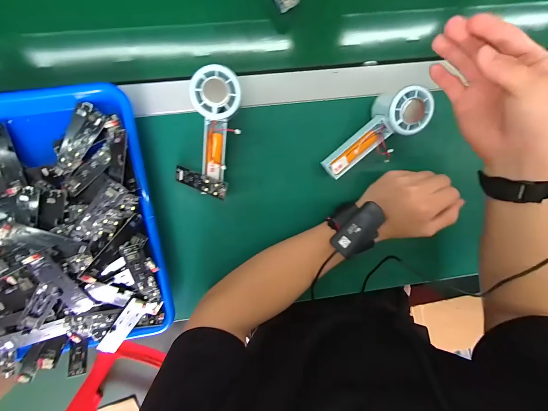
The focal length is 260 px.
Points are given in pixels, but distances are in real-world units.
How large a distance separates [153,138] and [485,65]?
372 mm

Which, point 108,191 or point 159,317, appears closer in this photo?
point 108,191

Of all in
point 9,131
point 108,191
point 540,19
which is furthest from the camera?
point 540,19

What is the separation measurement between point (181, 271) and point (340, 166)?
265 millimetres

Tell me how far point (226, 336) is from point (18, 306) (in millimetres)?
249

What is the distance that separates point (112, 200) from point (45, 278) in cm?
11.3

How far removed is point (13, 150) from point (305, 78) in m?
0.435

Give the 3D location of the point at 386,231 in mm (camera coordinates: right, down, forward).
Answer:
(149, 35, 339)

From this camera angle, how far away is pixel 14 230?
289mm

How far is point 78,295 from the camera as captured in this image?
0.316m

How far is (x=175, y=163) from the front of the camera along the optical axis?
0.352 meters

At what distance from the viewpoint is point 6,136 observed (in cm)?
32.5

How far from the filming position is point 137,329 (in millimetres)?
356

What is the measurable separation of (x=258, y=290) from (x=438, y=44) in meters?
0.335

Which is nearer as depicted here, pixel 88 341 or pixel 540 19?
pixel 88 341

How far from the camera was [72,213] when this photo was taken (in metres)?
0.321

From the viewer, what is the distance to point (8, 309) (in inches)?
12.28

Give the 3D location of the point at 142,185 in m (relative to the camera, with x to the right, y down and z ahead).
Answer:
(-0.165, -0.024, 0.329)

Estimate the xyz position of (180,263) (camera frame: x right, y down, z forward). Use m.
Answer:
(-0.131, 0.082, 0.365)

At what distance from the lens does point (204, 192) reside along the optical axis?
334 millimetres

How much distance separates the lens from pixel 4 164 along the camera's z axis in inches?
12.59

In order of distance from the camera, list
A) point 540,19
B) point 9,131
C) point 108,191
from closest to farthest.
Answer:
point 108,191, point 9,131, point 540,19

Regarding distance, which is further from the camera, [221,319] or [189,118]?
[189,118]
